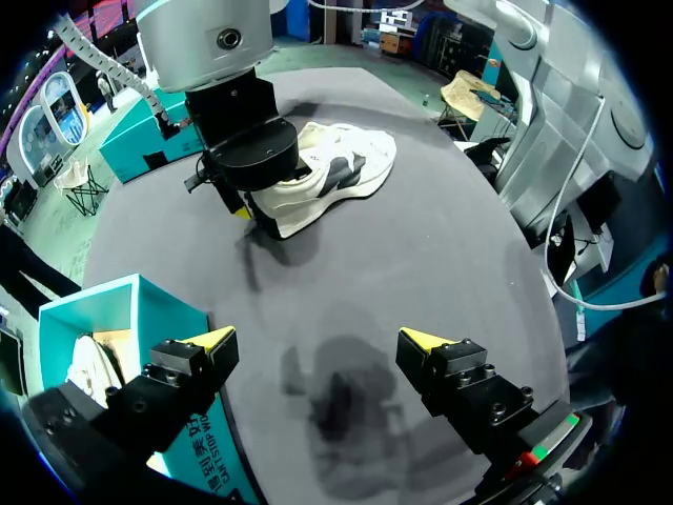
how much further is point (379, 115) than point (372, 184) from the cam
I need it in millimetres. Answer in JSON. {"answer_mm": 163}
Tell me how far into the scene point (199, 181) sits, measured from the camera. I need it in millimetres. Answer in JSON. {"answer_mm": 196}
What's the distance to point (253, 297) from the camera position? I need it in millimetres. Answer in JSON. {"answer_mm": 279}
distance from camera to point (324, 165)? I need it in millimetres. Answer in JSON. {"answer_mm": 278}
